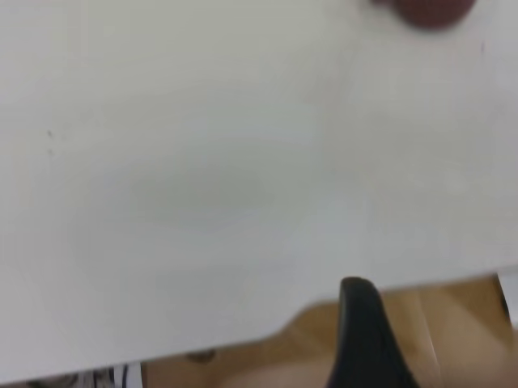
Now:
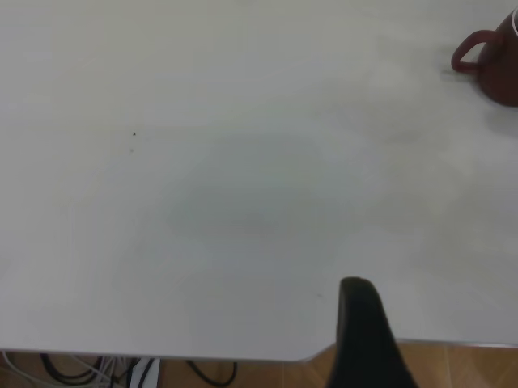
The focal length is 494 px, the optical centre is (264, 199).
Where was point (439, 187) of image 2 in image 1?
[376, 135]
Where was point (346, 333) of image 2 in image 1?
on the gripper
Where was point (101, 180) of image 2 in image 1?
[26, 193]
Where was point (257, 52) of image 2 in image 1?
[166, 23]
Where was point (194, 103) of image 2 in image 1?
[109, 90]
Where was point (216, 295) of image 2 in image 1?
[173, 289]
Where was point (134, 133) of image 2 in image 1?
[51, 135]
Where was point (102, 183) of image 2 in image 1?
[27, 195]
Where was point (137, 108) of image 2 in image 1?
[48, 108]
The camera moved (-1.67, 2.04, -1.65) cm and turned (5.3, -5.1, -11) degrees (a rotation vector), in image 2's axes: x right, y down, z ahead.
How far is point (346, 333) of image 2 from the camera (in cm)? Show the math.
Match in image 1: it moves with the camera, so can't triangulate
Estimated depth ~ 9.6 cm
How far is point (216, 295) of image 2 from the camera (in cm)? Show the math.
Match in image 1: (173, 289)
Lens distortion: small
With the camera's turn undone = (173, 289) rotated by (-5.3, 5.1, 11) degrees = (196, 320)
Shift in y = 320 - 295 = 25 px
Pixels from centre = 320 - 199 = 121 px
Depth = (focal length * move down - pixels from centre * move ahead) / shift = (494 * 2.04 - 121 * (-1.65)) / 25 = (1007.76 - (-199.65)) / 25 = 1207.41 / 25 = 48.3 cm
